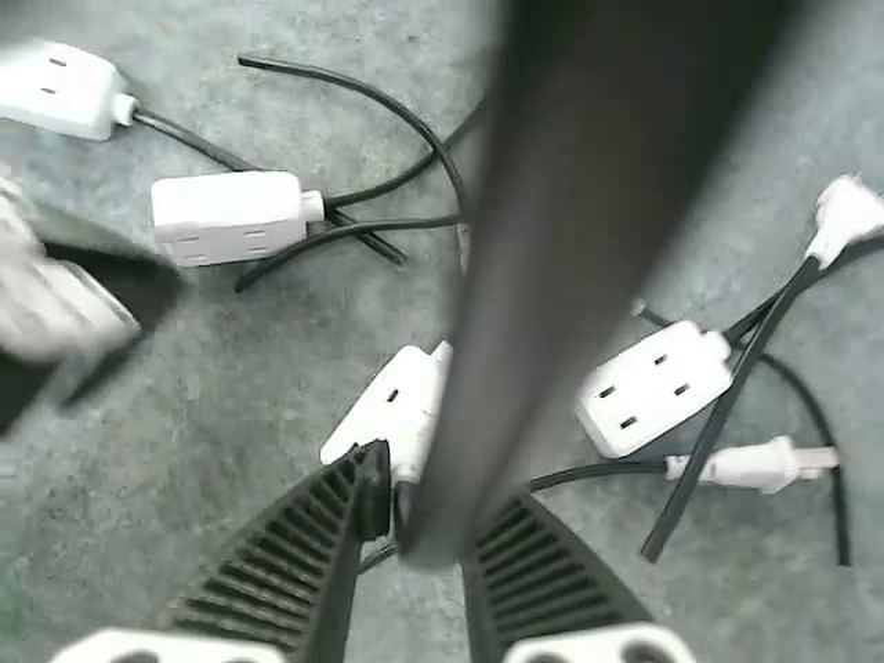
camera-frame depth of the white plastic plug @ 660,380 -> 21.8 centimeters
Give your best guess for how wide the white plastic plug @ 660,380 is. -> 3.2 centimeters
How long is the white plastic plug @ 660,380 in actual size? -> 5.9 centimeters
